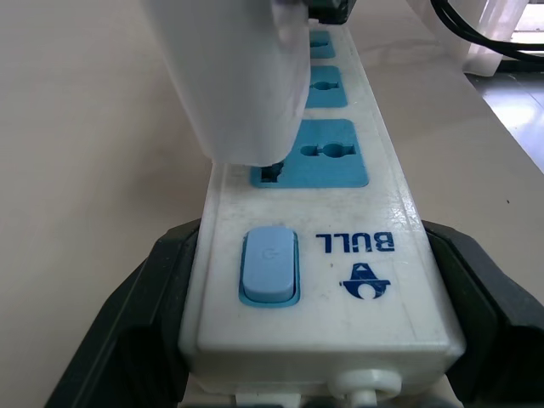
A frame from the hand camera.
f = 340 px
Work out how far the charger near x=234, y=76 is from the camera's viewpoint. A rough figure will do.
Somewhere near 6 centimeters.
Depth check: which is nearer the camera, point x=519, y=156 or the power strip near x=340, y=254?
the power strip near x=340, y=254
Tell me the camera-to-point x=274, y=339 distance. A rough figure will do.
Looks like 6 centimeters.
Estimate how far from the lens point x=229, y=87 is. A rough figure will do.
Point x=229, y=87 sits about 6 centimeters away.
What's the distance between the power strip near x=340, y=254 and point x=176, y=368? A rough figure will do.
It comes to 4 centimeters.
